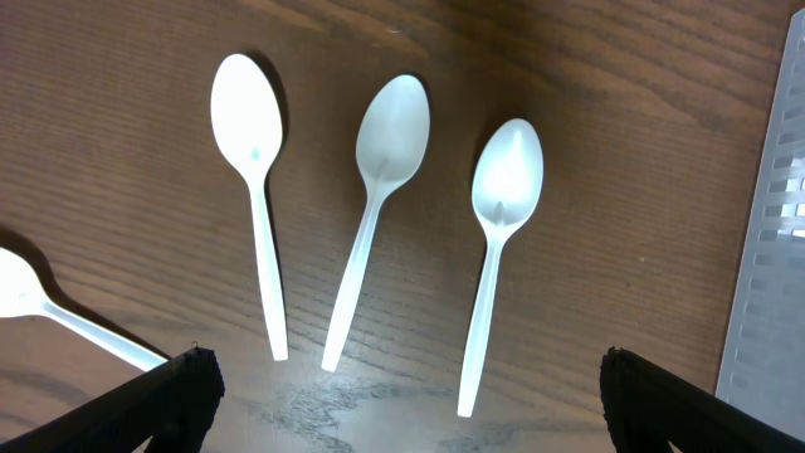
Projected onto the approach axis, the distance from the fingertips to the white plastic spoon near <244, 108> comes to 6 inches.
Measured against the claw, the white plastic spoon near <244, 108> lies left.
